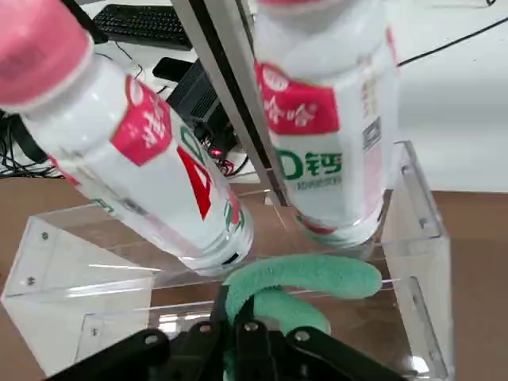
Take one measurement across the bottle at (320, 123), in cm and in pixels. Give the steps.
Physical size ≈ 5.7 cm
Edge pixels: (267, 123), (396, 123)
Size in the image = 396 - 267 = 129 px
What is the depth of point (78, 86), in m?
0.11
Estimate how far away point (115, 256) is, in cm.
39.5
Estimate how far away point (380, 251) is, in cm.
20.6
